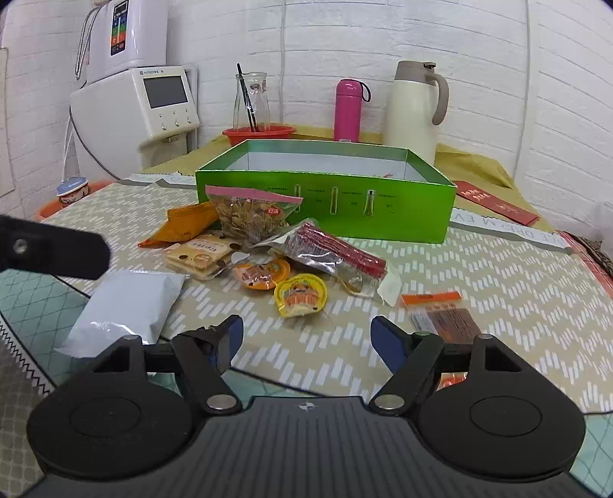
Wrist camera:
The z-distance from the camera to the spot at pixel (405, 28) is 20.9 in.
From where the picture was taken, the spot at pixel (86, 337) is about 5.4 in away.
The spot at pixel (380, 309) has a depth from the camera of 8.3 in.
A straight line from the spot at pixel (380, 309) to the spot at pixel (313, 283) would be 2.2 in long.
